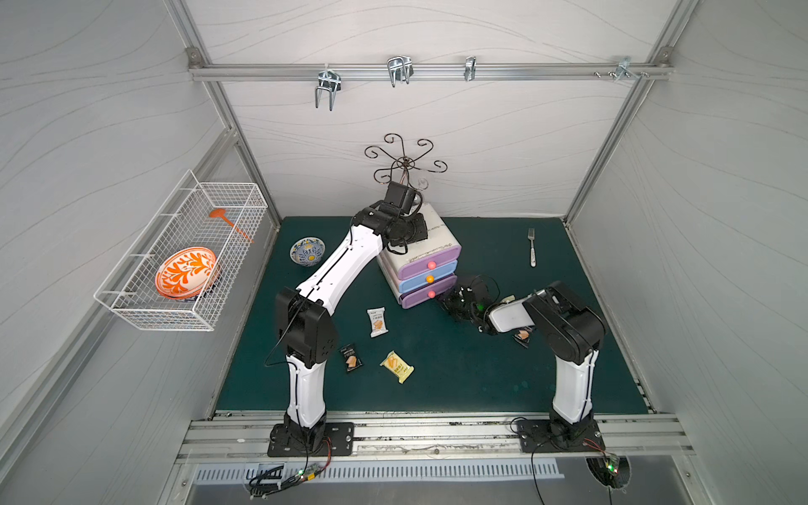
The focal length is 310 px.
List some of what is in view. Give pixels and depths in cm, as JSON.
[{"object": "black cookie packet", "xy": [352, 362], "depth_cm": 85.7}, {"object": "yellow cookie packet", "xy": [393, 362], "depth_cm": 85.8}, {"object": "white wire basket", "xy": [192, 248], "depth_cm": 63.8}, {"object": "aluminium base rail", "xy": [207, 440], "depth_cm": 75.9}, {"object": "metal fork", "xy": [531, 230], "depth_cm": 119.8}, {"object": "orange patterned plate", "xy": [189, 271], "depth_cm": 65.1}]
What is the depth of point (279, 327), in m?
0.525
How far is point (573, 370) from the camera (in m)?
0.562
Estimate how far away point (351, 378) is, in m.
0.844
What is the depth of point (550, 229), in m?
1.218
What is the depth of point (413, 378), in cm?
84.5
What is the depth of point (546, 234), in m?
1.198
